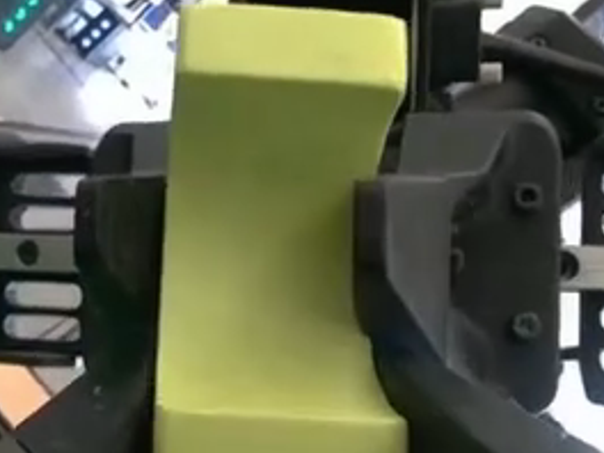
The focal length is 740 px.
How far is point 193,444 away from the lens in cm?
8.3

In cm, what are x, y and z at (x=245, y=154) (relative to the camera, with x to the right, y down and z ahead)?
(-0.8, -0.9, 9.8)

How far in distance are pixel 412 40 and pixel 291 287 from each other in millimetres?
115

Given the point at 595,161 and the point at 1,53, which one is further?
the point at 1,53

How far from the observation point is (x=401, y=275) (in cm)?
9.4

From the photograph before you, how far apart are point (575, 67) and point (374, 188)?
0.163 m

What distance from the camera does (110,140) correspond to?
0.553 feet

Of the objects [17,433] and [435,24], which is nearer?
[17,433]

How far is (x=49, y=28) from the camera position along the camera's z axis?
14.639ft

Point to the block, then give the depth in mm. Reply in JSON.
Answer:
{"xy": [277, 225], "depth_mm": 98}

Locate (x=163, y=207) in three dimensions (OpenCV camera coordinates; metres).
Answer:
(-0.020, -0.003, 0.105)

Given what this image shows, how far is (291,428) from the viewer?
0.274 feet

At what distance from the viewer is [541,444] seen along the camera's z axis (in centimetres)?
7.5

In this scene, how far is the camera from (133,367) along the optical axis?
92mm

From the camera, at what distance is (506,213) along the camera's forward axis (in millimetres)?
156

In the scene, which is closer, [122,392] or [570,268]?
[122,392]

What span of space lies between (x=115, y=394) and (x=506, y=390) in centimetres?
9.2
